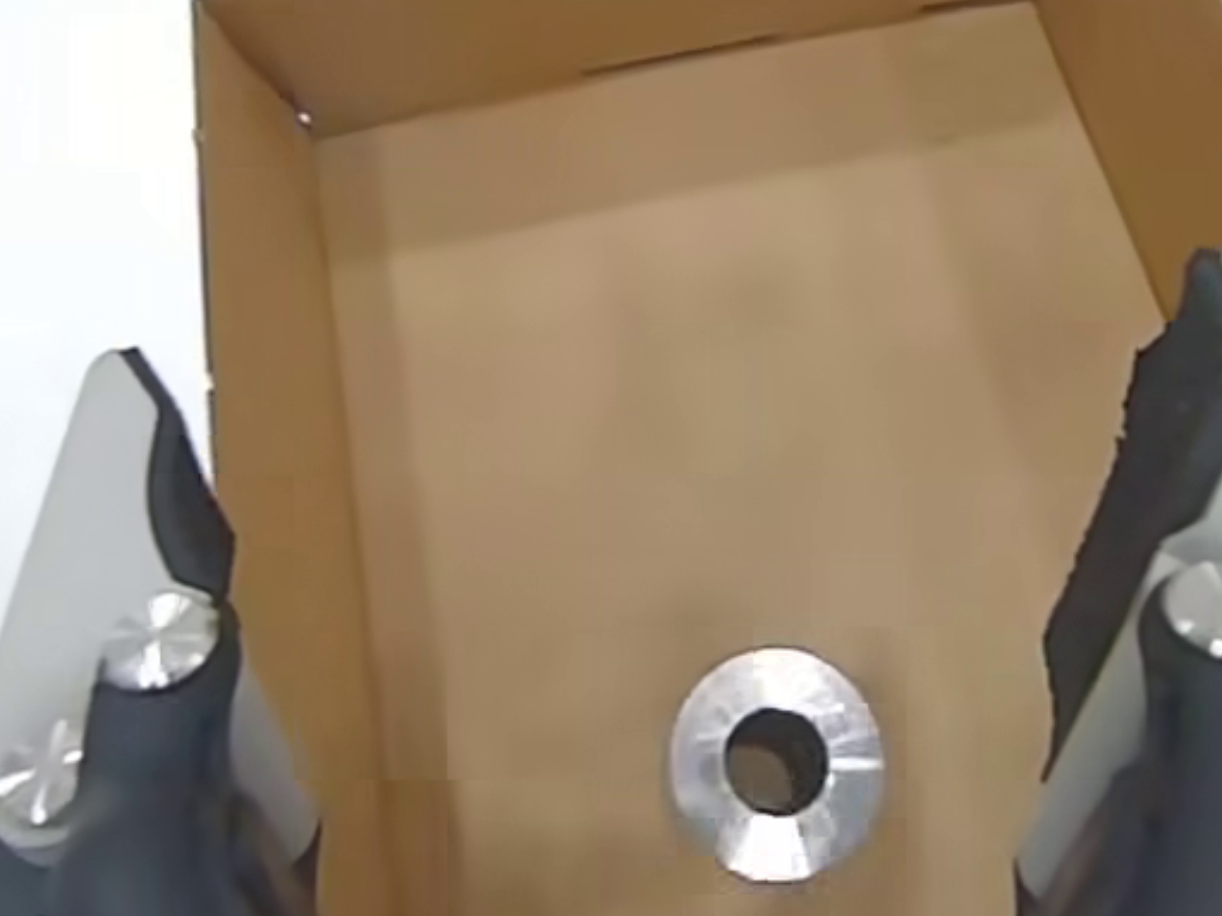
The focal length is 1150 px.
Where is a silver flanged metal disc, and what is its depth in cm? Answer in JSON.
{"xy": [768, 740], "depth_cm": 20.3}
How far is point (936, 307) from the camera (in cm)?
28.3
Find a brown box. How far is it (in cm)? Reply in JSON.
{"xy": [694, 266], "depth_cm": 28.9}
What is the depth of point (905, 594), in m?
0.257
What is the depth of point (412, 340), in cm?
28.3
